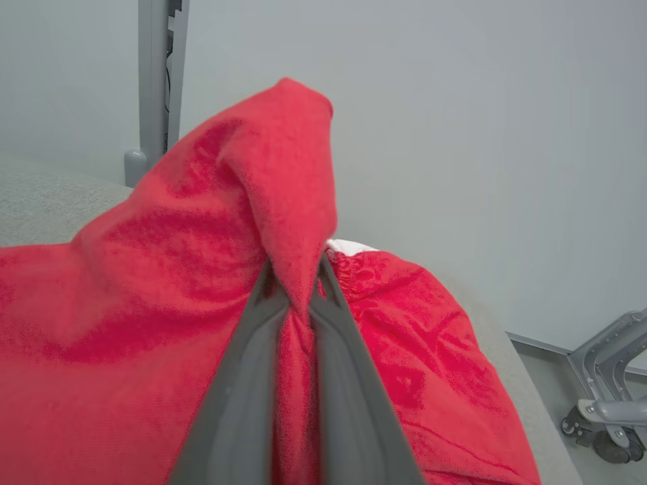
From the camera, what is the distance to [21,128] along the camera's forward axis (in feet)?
1.65

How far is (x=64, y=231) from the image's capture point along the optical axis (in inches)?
8.44

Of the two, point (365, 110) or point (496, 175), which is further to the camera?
point (496, 175)

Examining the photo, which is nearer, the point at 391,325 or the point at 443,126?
the point at 391,325

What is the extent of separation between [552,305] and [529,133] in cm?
46.3

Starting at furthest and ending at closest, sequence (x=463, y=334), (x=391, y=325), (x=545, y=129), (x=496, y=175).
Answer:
(x=496, y=175) → (x=545, y=129) → (x=463, y=334) → (x=391, y=325)

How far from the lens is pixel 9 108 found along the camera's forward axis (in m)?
0.48

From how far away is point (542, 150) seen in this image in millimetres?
545

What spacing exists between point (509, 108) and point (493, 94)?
36 millimetres

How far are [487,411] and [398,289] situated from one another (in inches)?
3.48

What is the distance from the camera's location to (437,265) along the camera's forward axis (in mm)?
705

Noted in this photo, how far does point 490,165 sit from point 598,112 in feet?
0.53

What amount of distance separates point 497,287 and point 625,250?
250 millimetres

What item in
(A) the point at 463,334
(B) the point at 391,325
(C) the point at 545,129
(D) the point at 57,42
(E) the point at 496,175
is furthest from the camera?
(E) the point at 496,175

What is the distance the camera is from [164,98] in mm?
495

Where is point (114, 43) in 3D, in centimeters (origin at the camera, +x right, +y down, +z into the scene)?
(-29.7, -28.4, 43.4)

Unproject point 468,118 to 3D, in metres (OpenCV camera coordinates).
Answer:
(0.222, -0.191, 0.514)

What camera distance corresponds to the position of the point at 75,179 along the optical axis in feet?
0.87

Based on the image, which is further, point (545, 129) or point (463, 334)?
point (545, 129)

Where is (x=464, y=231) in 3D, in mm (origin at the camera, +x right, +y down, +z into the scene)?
(271, -23, 653)

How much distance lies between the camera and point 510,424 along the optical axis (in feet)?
0.60

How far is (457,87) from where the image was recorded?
1.588ft

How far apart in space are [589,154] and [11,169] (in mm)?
758
